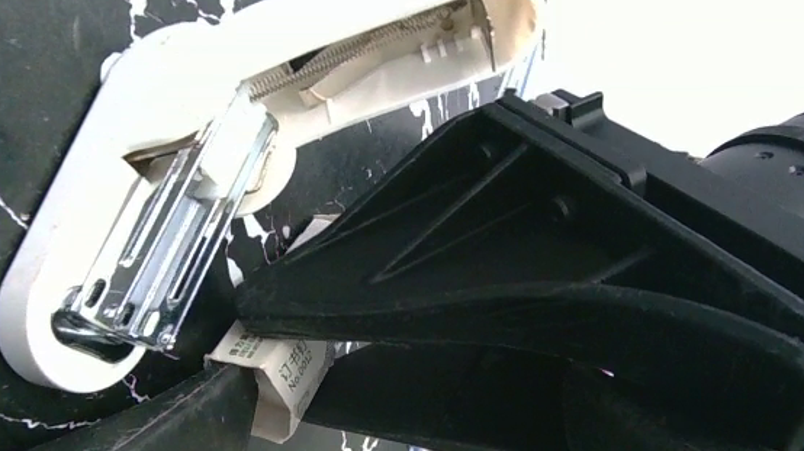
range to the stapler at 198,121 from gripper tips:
3.2 in
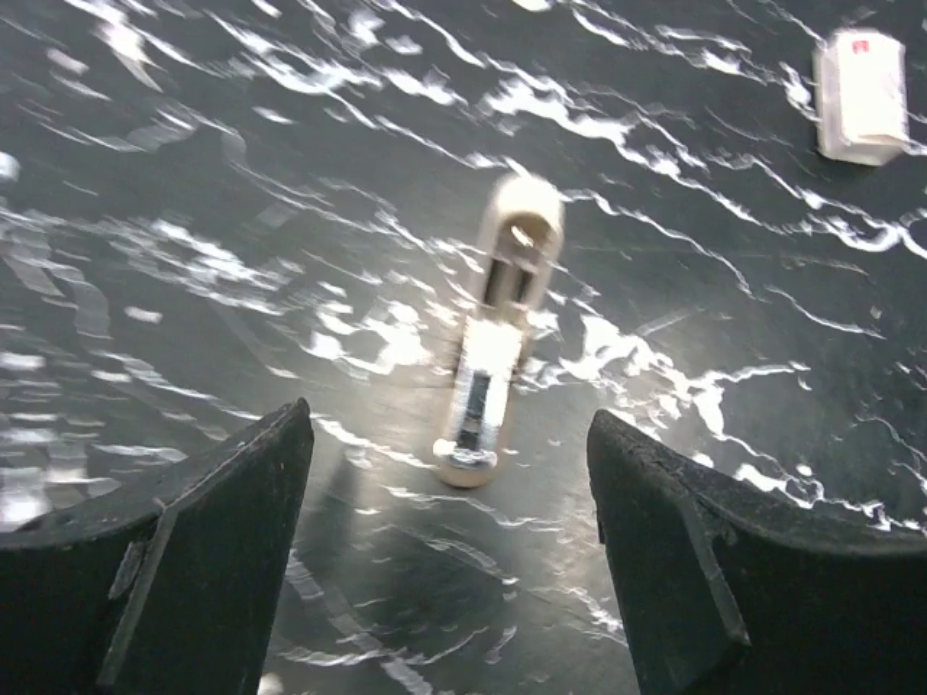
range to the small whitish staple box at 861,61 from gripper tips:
10.3 in
